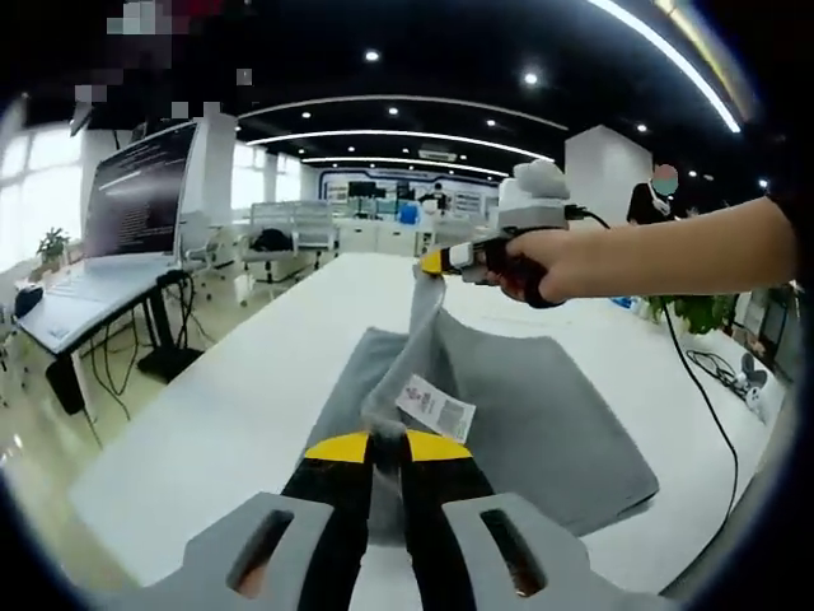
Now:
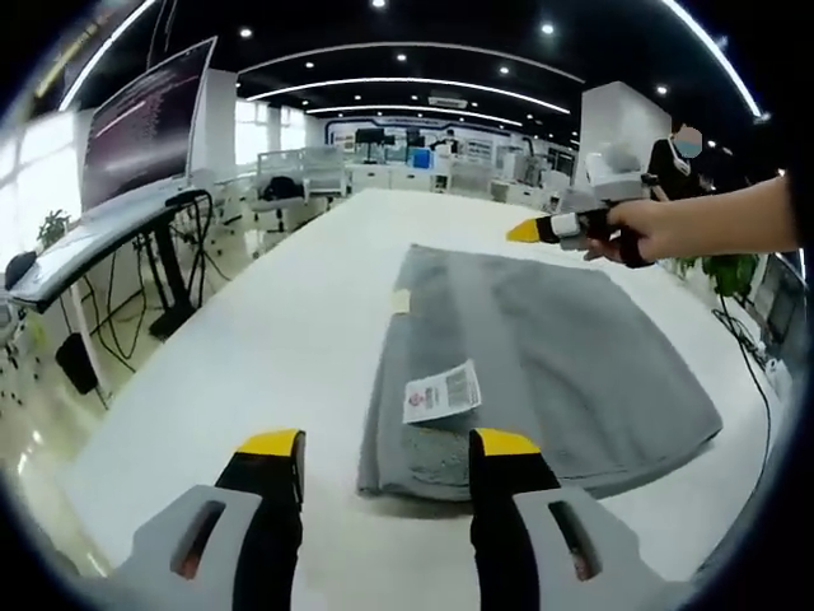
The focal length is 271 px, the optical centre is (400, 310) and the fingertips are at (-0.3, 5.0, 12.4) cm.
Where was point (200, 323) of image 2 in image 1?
[191, 382]
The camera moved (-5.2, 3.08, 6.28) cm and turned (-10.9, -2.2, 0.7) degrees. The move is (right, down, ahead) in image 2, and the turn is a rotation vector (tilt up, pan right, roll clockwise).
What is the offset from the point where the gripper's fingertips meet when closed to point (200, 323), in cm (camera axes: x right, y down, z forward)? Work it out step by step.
Same point in image 1: (191, 382)
Lens distortion: too large to triangulate
Estimated depth ≈ 21.4 cm
Right of the camera ≈ -19.8 cm
Down from the camera ≈ 1.3 cm
From the fingertips = (right, down, depth) − fingertips = (-19.8, 1.3, 21.4) − (-0.3, 5.0, 12.4) = (-19.5, -3.7, 9.0) cm
Between the fingers? no
